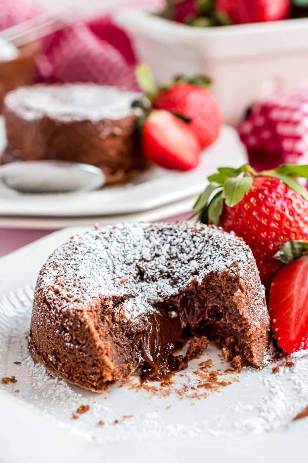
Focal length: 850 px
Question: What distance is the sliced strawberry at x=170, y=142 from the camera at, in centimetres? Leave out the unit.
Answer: 38

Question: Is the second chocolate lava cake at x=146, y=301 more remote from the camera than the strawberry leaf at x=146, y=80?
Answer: no

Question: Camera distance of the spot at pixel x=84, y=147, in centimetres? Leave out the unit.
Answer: 38

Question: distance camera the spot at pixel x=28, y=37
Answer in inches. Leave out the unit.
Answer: 20

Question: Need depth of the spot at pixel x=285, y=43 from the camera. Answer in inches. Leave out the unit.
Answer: 16

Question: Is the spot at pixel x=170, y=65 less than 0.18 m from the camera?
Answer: no

